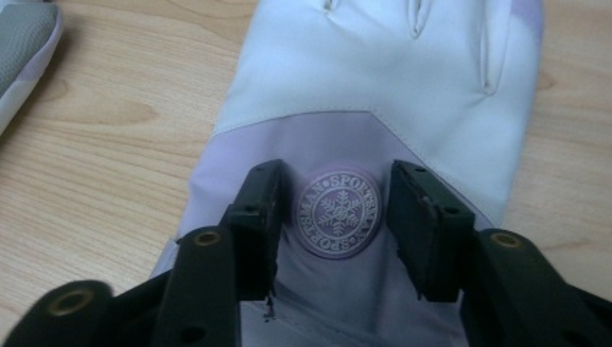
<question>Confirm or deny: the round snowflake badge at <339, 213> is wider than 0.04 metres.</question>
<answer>no</answer>
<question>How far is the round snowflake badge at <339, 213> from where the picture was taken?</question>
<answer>0.096 metres</answer>
